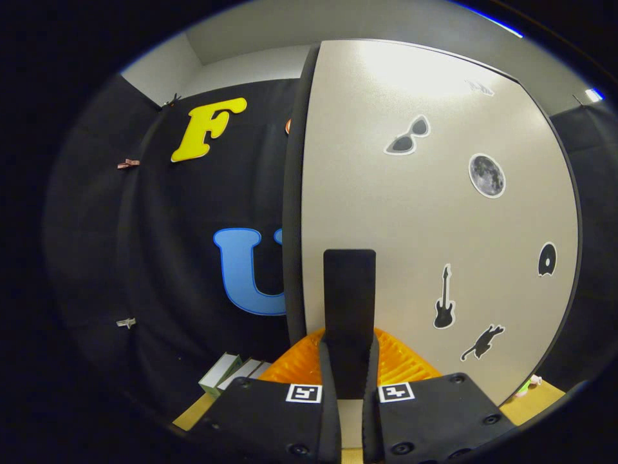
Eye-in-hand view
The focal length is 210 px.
Query: Distance of the spot at column 346, row 293 from camera < 2 inches? (yes/no)
Result: No.
Query: Does the flat black handle seen at column 349, row 290 fall at a range of less than 3 inches from the camera? (yes/no)
Result: No.
Query: Depth reading at the beige cabinet door seen at column 436, row 212?
Result: 5.2 inches.
Query: Which is the closer of the two, the spot at column 485, row 104 or the spot at column 255, row 351?
Result: The spot at column 485, row 104.
Query: The spot at column 219, row 174 is how far from the camera?
Result: 24.5 inches.
Query: Depth of the spot at column 315, row 95 from the viewer?
Result: 6.1 inches.
Query: the depth at the spot at column 278, row 246?
Result: 23.8 inches.
Query: What's the depth of the spot at column 333, row 320 in this frame?
Result: 4.3 inches.
